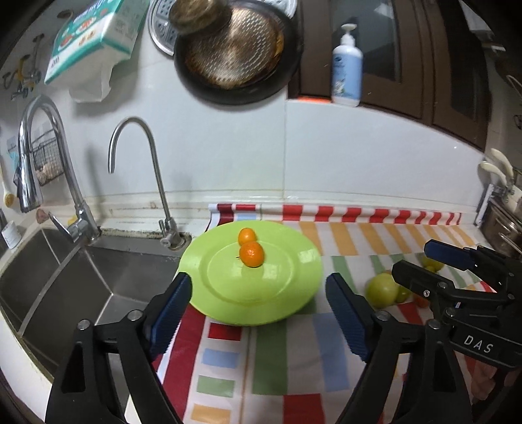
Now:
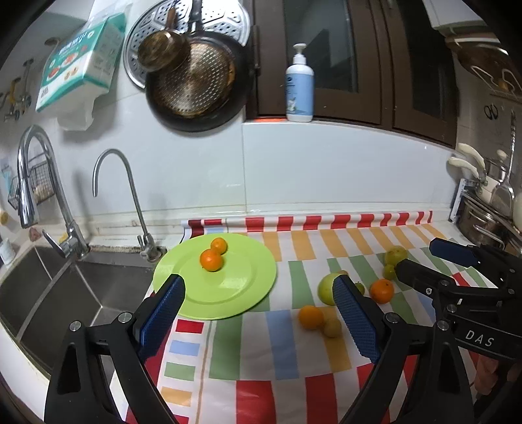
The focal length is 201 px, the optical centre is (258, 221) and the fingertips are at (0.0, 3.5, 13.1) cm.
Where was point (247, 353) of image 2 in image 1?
[295, 364]
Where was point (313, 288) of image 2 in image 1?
[359, 288]
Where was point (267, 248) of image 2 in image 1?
[309, 240]
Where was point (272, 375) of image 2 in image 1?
[320, 387]
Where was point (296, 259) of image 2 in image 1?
[339, 255]
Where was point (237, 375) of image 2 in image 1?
[284, 390]
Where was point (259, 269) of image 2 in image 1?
[302, 264]
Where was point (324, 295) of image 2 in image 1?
[377, 298]
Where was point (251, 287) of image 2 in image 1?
[294, 285]
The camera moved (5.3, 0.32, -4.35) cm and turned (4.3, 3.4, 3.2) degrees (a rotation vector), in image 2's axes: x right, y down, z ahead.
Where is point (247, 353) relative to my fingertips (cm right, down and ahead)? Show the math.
In image 1: (295, 364)
Lens distortion: too large to triangulate
Estimated depth ≈ 21.4 cm
Right of the camera ≈ -1.4 cm
Down from the camera ≈ 16.7 cm
From the fingertips = (right, down, depth) - fingertips = (-1.4, 16.7, 21.4) - (0.0, 3.5, 13.1) = (-1.4, 13.2, 8.3) cm
If I closed now, would that point be between the fingertips? no
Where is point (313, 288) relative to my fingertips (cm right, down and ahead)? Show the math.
In image 1: (359, 288)
Lens distortion: too large to triangulate
Estimated depth ≈ 31.4 cm
Right of the camera ≈ 9.1 cm
Down from the camera ≈ 11.1 cm
From the fingertips = (right, down, depth) - fingertips = (9.1, 11.1, 31.4) - (0.0, 3.5, 13.1) = (9.1, 7.6, 18.3) cm
If I closed now, would that point be between the fingertips? no
